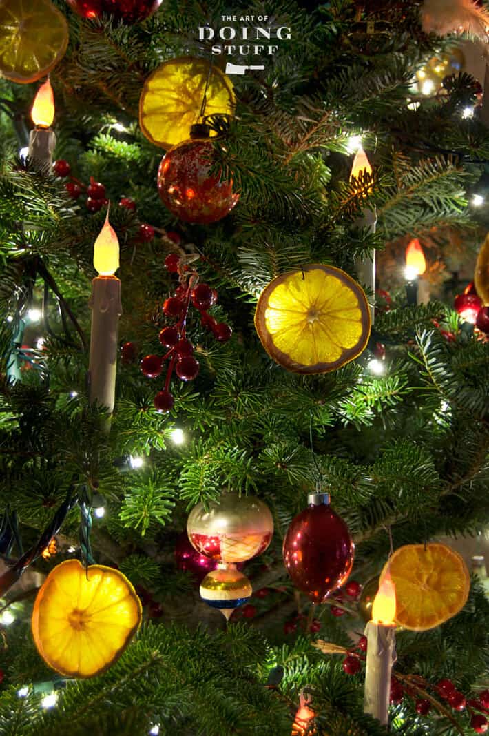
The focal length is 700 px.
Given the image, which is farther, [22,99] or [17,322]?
[22,99]

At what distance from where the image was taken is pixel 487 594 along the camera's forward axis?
1040 mm

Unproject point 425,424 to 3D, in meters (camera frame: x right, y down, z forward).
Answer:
(0.22, 0.07, 0.86)

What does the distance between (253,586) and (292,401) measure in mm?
312

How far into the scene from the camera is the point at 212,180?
64 centimetres

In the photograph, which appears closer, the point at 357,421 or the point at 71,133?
the point at 357,421

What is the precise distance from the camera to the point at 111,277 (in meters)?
0.63

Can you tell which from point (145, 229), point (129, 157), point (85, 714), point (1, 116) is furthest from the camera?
point (1, 116)

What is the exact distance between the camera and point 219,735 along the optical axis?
0.61 meters

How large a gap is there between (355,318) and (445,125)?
1.06 ft

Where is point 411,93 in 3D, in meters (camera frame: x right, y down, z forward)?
(0.20, -0.33, 0.83)

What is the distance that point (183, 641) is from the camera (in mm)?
693

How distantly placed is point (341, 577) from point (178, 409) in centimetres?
22

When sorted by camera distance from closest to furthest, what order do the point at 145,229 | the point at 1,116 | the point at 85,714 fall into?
the point at 85,714
the point at 145,229
the point at 1,116

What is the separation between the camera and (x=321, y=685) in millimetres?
654

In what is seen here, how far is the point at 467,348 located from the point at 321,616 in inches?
19.0

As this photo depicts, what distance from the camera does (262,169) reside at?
60cm

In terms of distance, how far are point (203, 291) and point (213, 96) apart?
22cm

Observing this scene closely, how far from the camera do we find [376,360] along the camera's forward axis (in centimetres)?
80

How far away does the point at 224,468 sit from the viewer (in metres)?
0.69

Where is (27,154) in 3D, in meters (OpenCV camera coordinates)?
(-0.24, -0.24, 0.78)

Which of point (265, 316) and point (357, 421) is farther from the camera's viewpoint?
point (357, 421)

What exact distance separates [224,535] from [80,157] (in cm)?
55
